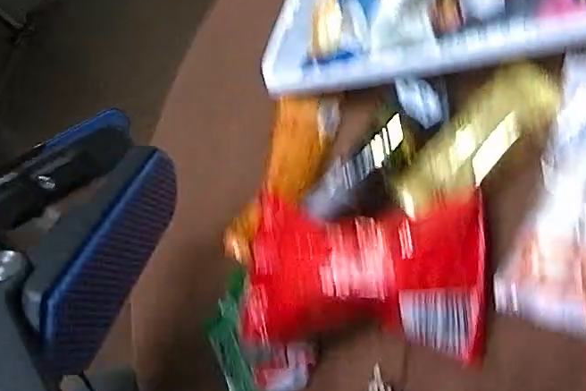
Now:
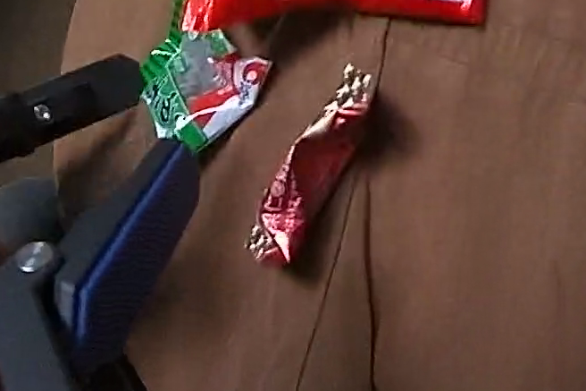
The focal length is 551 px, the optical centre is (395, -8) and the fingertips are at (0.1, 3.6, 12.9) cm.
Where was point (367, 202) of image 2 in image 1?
out of view
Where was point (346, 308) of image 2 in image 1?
out of view
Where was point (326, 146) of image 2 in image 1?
out of view
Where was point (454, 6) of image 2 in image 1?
[457, 359]
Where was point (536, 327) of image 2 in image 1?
out of view
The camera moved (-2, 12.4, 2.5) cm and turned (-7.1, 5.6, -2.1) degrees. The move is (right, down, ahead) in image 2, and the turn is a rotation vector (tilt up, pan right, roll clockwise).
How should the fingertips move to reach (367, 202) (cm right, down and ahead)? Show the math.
In image 1: out of view, so can't triangulate
Depth ≈ 17.8 cm
Right of the camera ≈ -1.0 cm
Down from the camera ≈ 7.2 cm
Offset = (right, down, depth) - fingertips = (-1.0, 7.2, 17.8) - (0.1, 3.6, 12.9) = (-1.1, 3.6, 4.9) cm
Would closing now pinch that exact spot? no
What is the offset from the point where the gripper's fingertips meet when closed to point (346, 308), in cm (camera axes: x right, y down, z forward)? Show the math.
In image 1: out of view, so can't triangulate
Depth ≈ 15.9 cm
Right of the camera ≈ -1.6 cm
Down from the camera ≈ 10.4 cm
Offset = (right, down, depth) - fingertips = (-1.6, 10.4, 15.9) - (0.1, 3.6, 12.9) = (-1.7, 6.8, 3.0) cm
Would closing now pinch that exact spot? no
